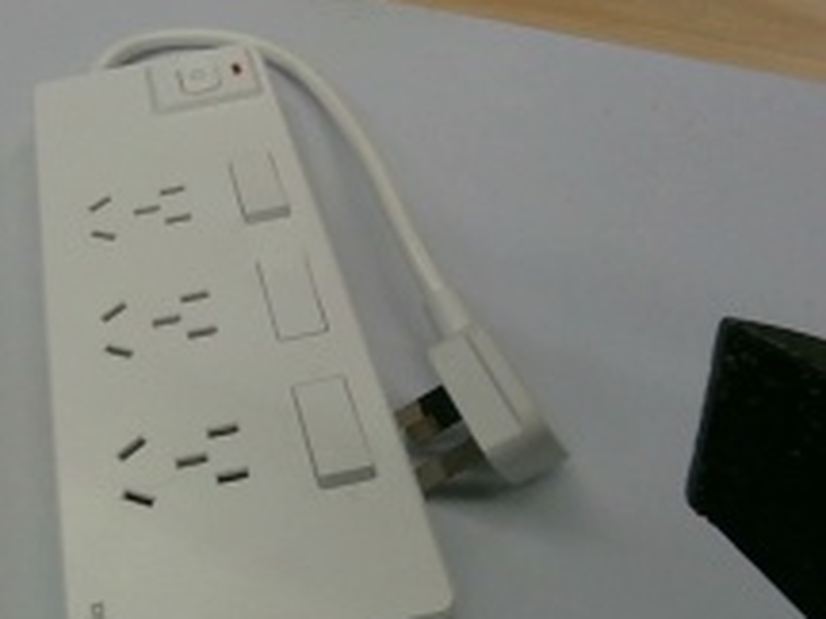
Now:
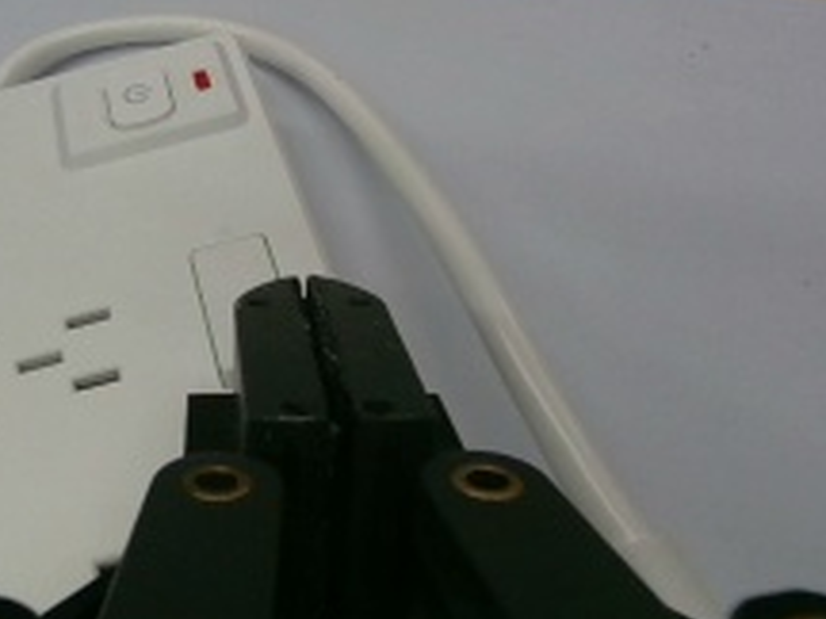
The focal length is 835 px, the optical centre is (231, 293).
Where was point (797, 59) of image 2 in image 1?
[593, 79]
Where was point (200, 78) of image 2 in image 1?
[235, 68]
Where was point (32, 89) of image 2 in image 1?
[133, 69]
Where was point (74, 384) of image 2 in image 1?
[166, 220]
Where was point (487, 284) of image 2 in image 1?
[386, 181]
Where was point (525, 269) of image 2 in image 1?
[417, 187]
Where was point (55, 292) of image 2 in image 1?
[152, 177]
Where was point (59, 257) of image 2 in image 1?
[154, 161]
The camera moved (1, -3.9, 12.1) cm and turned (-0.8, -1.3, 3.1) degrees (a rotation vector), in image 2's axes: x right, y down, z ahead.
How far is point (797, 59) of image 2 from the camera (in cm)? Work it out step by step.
In image 1: (593, 79)
Lens distortion: small
Without the rotation = (593, 79) rotated by (0.8, 1.3, -3.1) degrees = (605, 44)
Disparity in x = 605 - 797 = -192 px
Pixels from centre = 605 - 231 = 374 px
Depth = (focal length * move right - pixels from centre * move ahead) / disparity = (835 * 1 - 374 * 12.1) / (-192) = (835 - 4525.4) / (-192) = -3690.4 / (-192) = 19.2 cm
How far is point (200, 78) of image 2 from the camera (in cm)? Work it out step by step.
In image 1: (235, 68)
Lens distortion: small
Without the rotation = (235, 68) rotated by (0.8, 1.3, -3.1) degrees = (241, 55)
Disparity in x = 241 - 200 = 41 px
Pixels from centre = 241 - 231 = 10 px
Depth = (focal length * move right - pixels from centre * move ahead) / disparity = (835 * 1 - 10 * 12.1) / 41 = (835 - 121) / 41 = 714 / 41 = 17.4 cm
